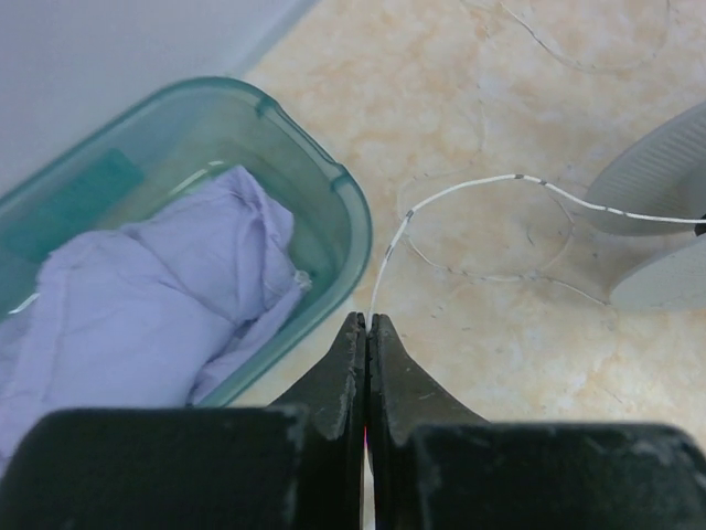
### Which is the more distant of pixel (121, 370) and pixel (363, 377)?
pixel (121, 370)

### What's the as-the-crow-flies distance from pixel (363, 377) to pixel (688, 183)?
They're about 28.7 cm apart.

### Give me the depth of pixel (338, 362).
It's 10.5 cm away.

